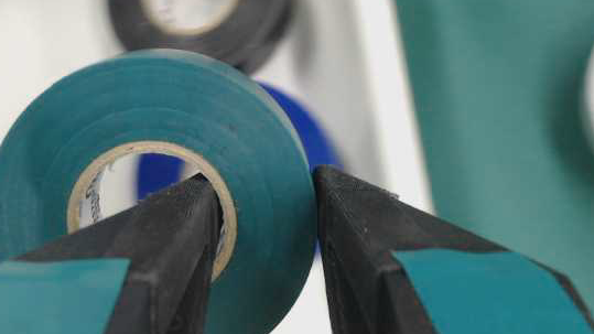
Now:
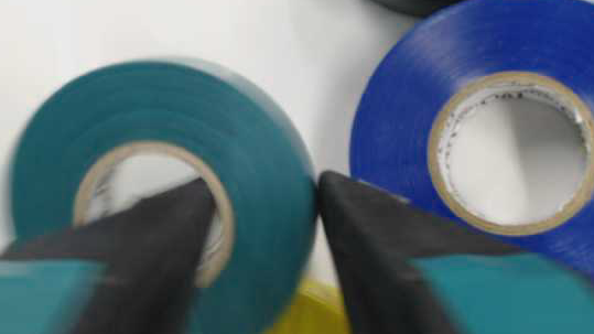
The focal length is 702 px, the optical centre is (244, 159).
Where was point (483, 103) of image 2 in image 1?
hidden
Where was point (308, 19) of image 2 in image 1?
hidden
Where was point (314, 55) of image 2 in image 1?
hidden
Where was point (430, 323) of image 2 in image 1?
on the gripper
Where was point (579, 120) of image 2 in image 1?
hidden
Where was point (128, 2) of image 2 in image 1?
out of view
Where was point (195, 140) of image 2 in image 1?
moved
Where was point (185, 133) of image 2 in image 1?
moved
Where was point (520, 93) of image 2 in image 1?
hidden
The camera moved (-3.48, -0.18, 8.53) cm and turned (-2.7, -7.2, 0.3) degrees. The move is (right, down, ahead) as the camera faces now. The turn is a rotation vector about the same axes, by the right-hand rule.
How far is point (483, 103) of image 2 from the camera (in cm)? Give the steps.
In image 1: hidden, so can't triangulate
Depth ≈ 16.7 cm
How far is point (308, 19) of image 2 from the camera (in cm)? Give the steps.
In image 1: hidden, so can't triangulate
Depth ≈ 19.7 cm
